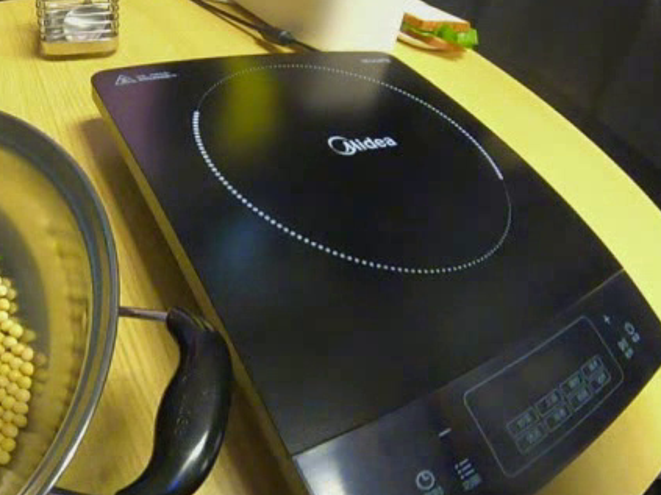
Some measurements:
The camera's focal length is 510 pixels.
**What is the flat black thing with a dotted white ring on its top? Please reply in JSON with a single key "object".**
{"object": "induction cooktop"}

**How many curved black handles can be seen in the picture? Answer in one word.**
One

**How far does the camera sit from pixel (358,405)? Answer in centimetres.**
18.3

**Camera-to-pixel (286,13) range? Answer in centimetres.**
48.0

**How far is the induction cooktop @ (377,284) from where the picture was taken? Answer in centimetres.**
22.5

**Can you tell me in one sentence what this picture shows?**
A black Midea induction cooktop sits on a light wooden table, with part of a pot holding small yellow beans or kernels at the left and part of a sandwich behind it.

